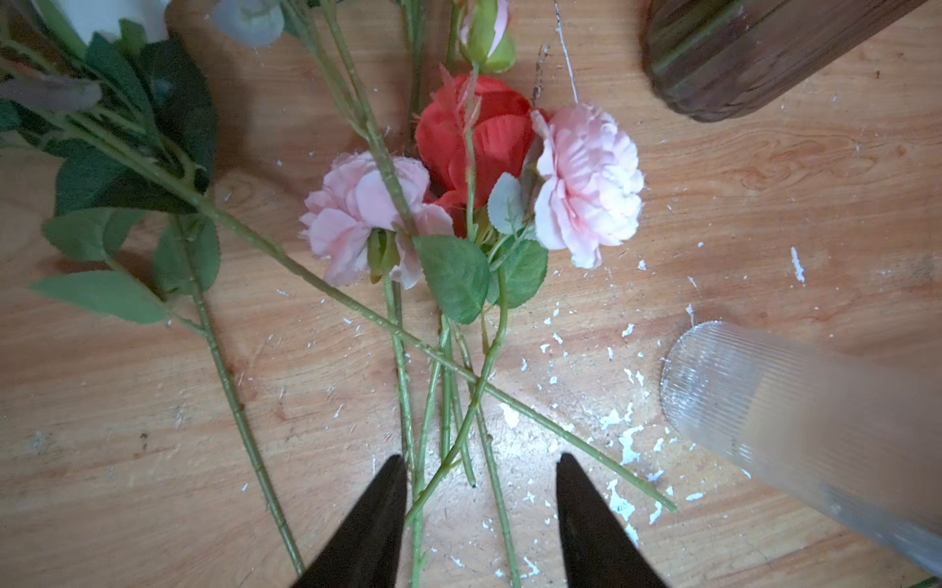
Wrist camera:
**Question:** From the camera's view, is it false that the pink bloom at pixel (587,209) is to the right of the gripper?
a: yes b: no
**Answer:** b

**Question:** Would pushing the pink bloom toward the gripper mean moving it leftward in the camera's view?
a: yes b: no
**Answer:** a

